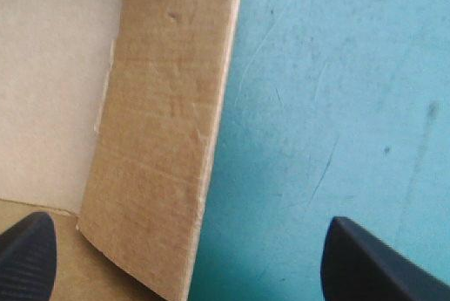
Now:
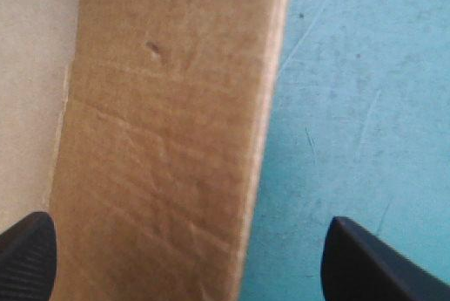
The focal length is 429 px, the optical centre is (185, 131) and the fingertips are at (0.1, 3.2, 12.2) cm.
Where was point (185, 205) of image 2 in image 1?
[189, 94]
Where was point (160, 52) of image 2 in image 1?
[176, 17]
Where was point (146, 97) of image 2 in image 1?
[167, 44]
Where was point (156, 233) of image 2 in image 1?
[172, 116]
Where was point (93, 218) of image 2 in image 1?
[131, 124]
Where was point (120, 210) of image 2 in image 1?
[150, 113]
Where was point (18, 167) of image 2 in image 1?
[72, 116]
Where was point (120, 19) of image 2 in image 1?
[151, 3]
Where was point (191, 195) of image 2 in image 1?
[193, 88]
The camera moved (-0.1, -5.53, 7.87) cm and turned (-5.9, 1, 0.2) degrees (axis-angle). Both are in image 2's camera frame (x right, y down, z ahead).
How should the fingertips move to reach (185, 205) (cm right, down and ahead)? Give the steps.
Same point in image 1: (189, 94)
Lens distortion: small
Without the rotation = (189, 94) rotated by (5.9, -1, -0.2) degrees = (181, 49)
Parallax in y = 49 - 205 = -156 px
Pixels from centre = 49 - 131 = -82 px
Depth = (focal length × move down - pixels from centre × move ahead) / parallax = (429 × (-5.53) - (-82) × 7.87) / (-156) = (-2372.37 - (-645.34)) / (-156) = -1727.03 / (-156) = 11.1 cm
Right of the camera = (x - centre x) × depth / focal length = (185 - 185) × 11.1 / 429 = 0.0 cm
Down from the camera = (y - centre y) × depth / focal length = (205 - 131) × 11.1 / 429 = 1.9 cm
From the fingertips = (right, down, depth) - fingertips = (0.0, 1.9, 11.1) - (0.1, 3.2, 12.2) = (-0.1, -1.3, -1.1) cm
Between the fingers? maybe
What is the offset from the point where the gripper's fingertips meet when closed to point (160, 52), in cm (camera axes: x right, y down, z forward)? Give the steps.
Same point in image 1: (176, 17)
Lens distortion: small
Without the rotation = (176, 17) rotated by (5.9, -1, -0.2) degrees = (168, -32)
Parallax in y = -32 - 52 = -84 px
Pixels from centre = -32 - 131 = -163 px
Depth = (focal length × move down - pixels from centre × move ahead) / parallax = (429 × (-5.53) - (-163) × 7.87) / (-84) = (-2372.37 - (-1282.81)) / (-84) = -1089.56 / (-84) = 13.0 cm
Right of the camera = (x - centre x) × depth / focal length = (160 - 185) × 13.0 / 429 = -0.8 cm
Down from the camera = (y - centre y) × depth / focal length = (52 - 131) × 13.0 / 429 = -2.4 cm
From the fingertips = (right, down, depth) - fingertips = (-0.8, -2.4, 13.0) - (0.1, 3.2, 12.2) = (-0.9, -5.6, 0.8) cm
Between the fingers? no
